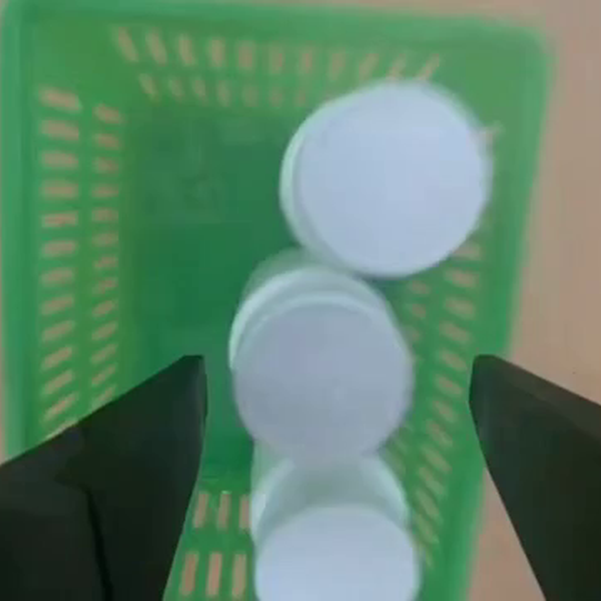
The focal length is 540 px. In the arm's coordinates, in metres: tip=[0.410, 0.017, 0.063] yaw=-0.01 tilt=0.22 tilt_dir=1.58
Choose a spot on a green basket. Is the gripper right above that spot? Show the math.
Green basket: at (79, 101)
Going straight down, the gripper lands at: (329, 392)
Offset right in the picture ≈ -0.068 m
Offset up in the picture ≈ 0.068 m
Picture right, in the arm's axes = (cos(yaw), sin(yaw)) = (cos(-0.01), sin(-0.01)) = (1.000, -0.010)
Picture up, in the arm's axes = (-sin(yaw), cos(yaw)) = (0.010, 1.000)
Move = offset right × picture right + offset up × picture up = -0.068 × (1.000, -0.010) + 0.068 × (0.010, 1.000) = (-0.067, 0.069) m
New position = tip + move = (0.410, 0.017) + (-0.067, 0.069) = (0.343, 0.086) m
Length of the move = √((-0.067)² + 0.069²) = 0.096 m
Lined up (within 0.02 m)? 0.096 ≥ 0.02, so no
